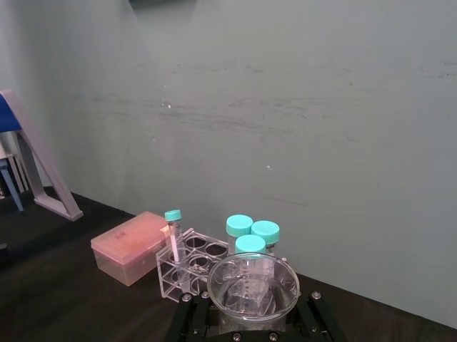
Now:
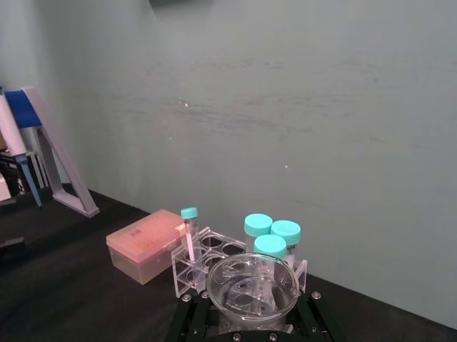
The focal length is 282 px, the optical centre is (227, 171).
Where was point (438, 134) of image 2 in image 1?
[408, 135]
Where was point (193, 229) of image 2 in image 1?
[177, 230]
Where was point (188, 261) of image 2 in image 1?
[173, 262]
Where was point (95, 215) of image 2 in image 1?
[78, 218]
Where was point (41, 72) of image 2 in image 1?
[18, 72]
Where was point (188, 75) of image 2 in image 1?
[171, 77]
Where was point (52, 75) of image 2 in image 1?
[30, 75]
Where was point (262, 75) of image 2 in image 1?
[243, 78]
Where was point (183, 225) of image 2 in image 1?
[167, 227]
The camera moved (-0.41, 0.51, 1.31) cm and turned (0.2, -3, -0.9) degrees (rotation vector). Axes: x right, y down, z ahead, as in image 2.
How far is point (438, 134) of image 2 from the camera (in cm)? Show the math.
In image 1: (408, 135)
Lens distortion: small
Corrected for the turn = (408, 135) rotated by (-0.2, 3, 0.9) degrees = (430, 138)
Parallax in x = 430 - 438 = -8 px, too small to triangulate
Depth: about 50.1 cm
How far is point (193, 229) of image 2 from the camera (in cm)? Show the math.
In image 1: (177, 230)
Lens distortion: small
Corrected for the turn = (177, 230) rotated by (-0.2, 3, 0.9) degrees = (191, 230)
Parallax in x = 191 - 193 = -2 px, too small to triangulate
Depth: about 36.4 cm
